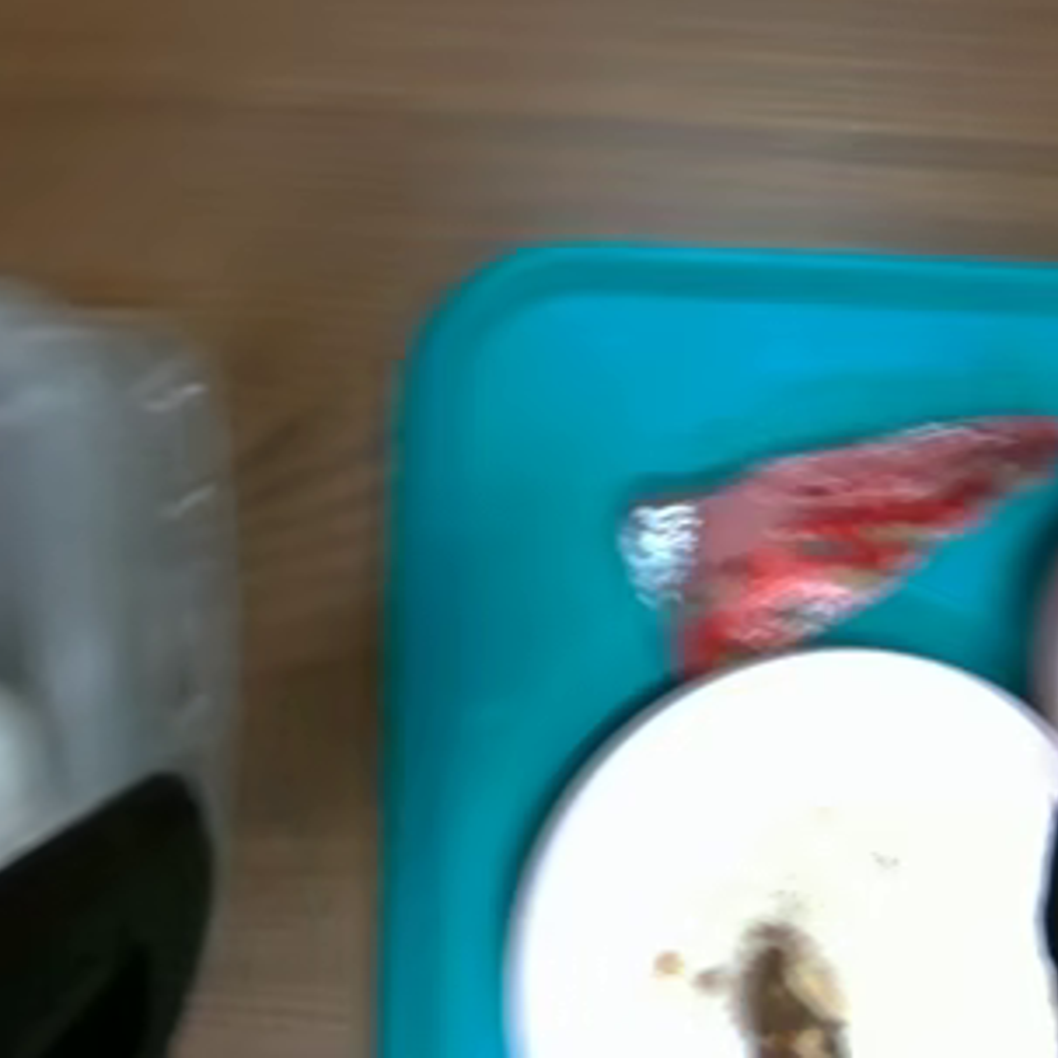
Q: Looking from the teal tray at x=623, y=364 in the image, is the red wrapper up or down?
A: Down.
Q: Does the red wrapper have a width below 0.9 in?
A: No.
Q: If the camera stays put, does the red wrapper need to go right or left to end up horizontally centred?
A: Left.
